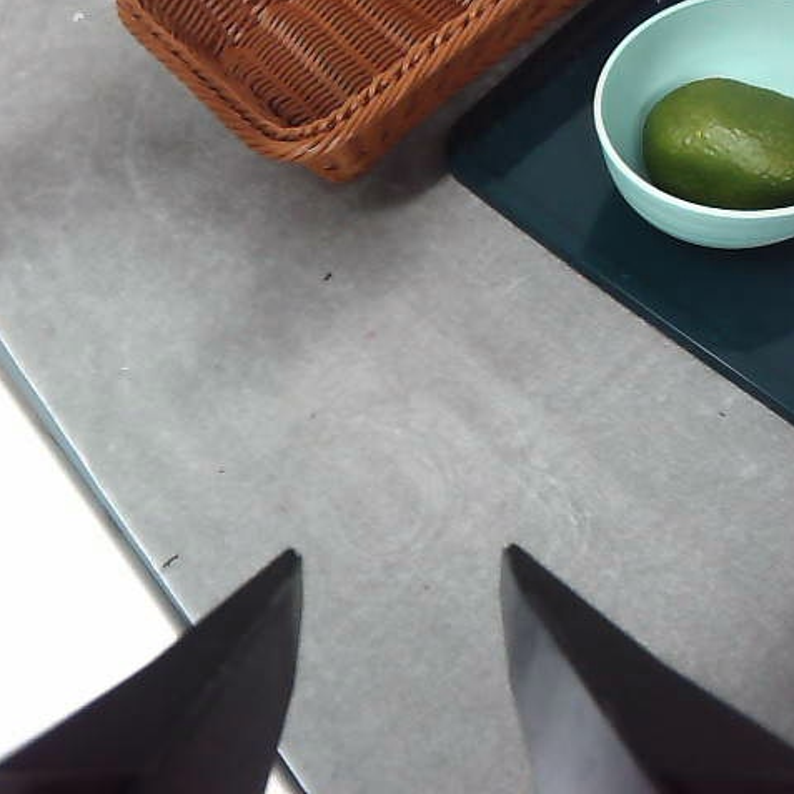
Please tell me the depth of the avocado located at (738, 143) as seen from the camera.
about 11.9 inches
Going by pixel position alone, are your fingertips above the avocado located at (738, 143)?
no
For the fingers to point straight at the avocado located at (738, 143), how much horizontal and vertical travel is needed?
right 5.4 inches, then up 2.2 inches
